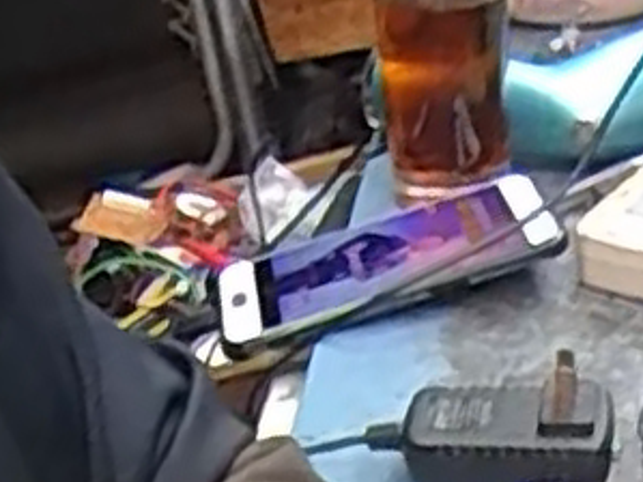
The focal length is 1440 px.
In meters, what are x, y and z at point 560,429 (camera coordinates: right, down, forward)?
(0.082, 0.065, 0.491)

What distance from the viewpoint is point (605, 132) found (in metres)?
0.713

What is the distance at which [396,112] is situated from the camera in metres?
0.750

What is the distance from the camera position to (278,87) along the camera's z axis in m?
2.165

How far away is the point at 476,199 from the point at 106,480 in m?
0.372

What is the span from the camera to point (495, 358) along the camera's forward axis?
1.970 ft

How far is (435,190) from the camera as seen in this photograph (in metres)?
0.718

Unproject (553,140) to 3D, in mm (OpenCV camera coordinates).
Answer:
(120, -52, 738)

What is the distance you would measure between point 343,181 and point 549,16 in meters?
0.185

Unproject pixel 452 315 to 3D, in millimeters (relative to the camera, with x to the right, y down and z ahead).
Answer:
(58, 33, 630)

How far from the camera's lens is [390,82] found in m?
0.753

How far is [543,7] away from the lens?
92.3 centimetres

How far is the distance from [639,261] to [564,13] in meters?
0.345

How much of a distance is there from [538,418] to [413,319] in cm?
12.9

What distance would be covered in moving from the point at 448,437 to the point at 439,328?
0.119 meters

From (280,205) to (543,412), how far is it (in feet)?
1.705

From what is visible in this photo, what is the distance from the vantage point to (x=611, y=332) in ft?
1.986

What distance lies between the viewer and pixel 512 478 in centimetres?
49.4
